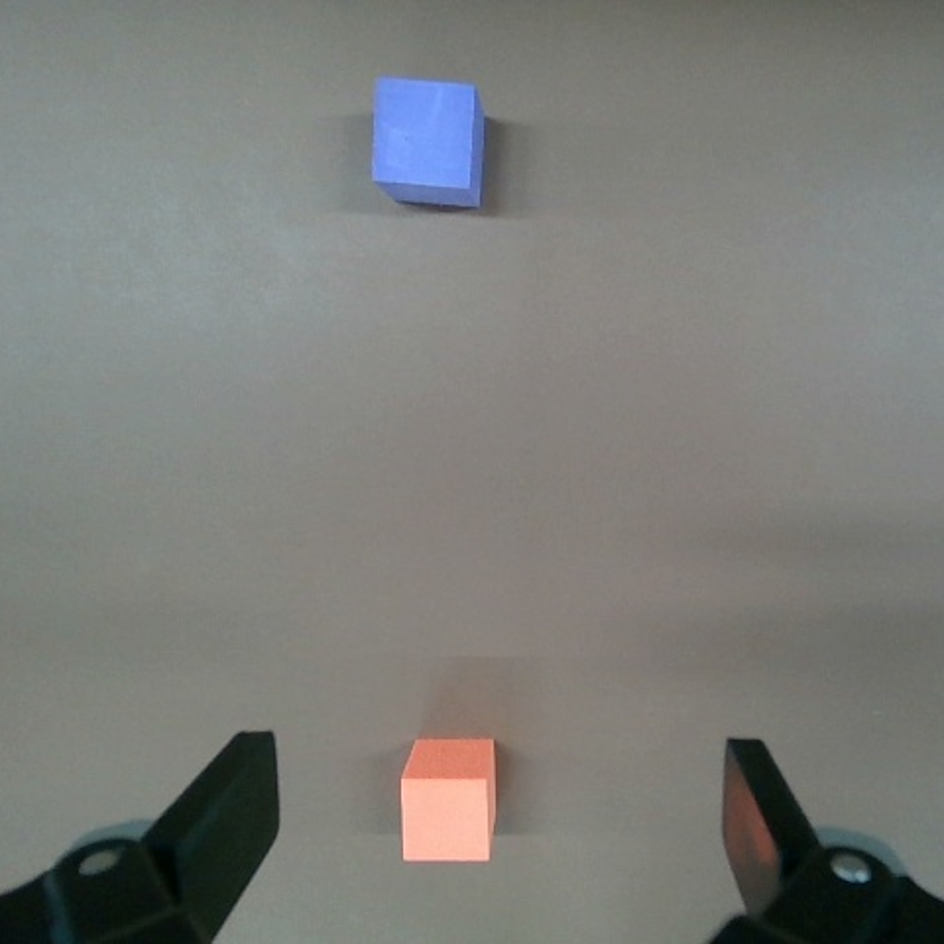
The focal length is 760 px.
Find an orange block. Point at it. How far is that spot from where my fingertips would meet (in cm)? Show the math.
Where the fingertips would meet: at (507, 752), depth ≈ 16.4 cm
Orange block: at (449, 801), depth ≈ 52.8 cm
Ahead = object depth − fingertip depth = 52.8 − 16.4 = 36.4 cm
Right of the fingertips ≈ -6.5 cm
Down from the fingertips ≈ 16.8 cm
Distance = √(ahead² + right² + down²) = √(36.4² + (-6.5)² + 16.8²) = 40.6 cm
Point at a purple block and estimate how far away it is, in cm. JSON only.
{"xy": [429, 140], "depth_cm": 45.9}
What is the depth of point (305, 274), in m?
0.526
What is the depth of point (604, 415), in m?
0.544
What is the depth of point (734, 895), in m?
0.604
